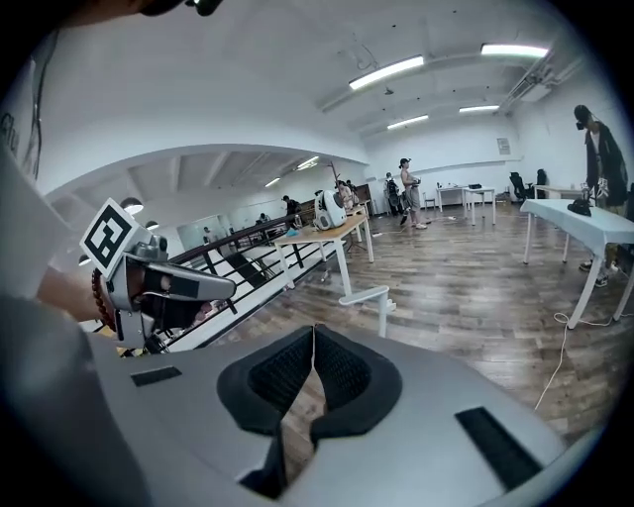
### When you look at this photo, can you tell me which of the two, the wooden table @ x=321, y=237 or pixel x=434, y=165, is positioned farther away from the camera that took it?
Pixel x=434, y=165.

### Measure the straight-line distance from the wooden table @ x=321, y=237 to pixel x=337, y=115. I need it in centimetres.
426.4 centimetres.

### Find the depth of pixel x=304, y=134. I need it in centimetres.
264.0 centimetres.

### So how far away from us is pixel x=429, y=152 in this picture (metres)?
4.054 metres.

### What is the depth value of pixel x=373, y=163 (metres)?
5.290 metres.

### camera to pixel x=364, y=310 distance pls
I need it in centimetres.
135.5 centimetres.

